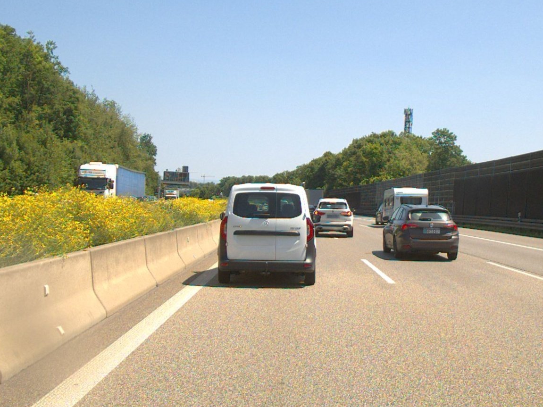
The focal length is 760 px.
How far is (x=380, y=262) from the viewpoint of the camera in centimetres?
1943

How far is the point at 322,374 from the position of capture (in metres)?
6.80

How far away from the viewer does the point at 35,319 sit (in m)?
7.49

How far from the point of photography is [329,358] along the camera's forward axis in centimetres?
743

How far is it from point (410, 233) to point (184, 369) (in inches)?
549

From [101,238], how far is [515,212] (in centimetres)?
4304

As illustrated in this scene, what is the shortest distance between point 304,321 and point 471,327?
2081 millimetres

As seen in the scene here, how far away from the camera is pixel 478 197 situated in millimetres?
59586

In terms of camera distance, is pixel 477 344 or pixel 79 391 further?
pixel 477 344

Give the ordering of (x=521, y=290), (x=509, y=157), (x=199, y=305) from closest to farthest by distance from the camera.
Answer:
(x=199, y=305) → (x=521, y=290) → (x=509, y=157)

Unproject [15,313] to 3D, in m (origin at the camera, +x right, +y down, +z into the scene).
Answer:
(-2.31, 0.95, 7.00)

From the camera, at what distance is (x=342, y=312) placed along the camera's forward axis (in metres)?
10.5

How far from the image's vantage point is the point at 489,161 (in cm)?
5754

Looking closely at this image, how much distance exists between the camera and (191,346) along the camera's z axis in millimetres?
7990

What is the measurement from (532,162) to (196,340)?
4349 cm

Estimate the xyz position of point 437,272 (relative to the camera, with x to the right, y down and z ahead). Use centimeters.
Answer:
(364, 145, 1659)

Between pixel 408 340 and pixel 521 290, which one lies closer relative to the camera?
pixel 408 340

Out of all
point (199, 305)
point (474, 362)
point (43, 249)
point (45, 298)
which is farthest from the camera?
point (199, 305)

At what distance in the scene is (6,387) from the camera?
6.10 meters

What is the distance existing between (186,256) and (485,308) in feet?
26.2

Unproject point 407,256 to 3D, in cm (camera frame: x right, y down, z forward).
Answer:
(383, 143, 2124)

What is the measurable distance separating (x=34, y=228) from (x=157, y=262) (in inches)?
217

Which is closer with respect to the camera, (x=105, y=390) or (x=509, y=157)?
(x=105, y=390)
